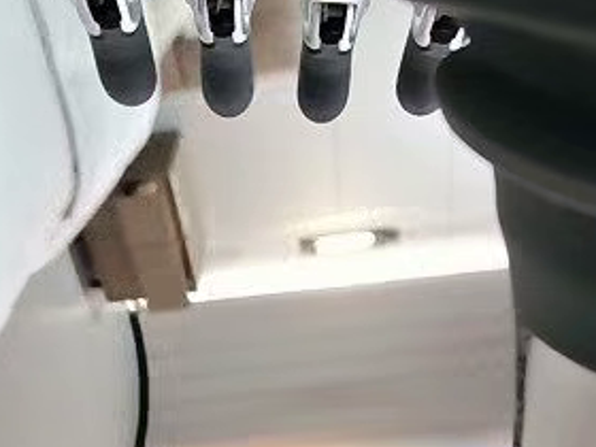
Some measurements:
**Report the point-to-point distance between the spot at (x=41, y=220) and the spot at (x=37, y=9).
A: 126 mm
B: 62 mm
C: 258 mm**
C

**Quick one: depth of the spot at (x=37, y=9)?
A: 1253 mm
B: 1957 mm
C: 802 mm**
C

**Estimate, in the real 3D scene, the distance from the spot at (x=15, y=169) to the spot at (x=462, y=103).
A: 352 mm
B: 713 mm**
B

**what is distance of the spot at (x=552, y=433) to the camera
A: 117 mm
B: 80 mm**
B

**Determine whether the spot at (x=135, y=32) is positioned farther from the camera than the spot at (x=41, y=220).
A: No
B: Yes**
A

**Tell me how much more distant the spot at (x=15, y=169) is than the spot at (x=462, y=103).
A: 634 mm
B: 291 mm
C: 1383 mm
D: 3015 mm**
A

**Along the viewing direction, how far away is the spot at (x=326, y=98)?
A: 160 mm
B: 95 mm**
A

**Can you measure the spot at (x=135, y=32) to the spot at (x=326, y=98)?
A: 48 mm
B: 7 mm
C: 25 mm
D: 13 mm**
A

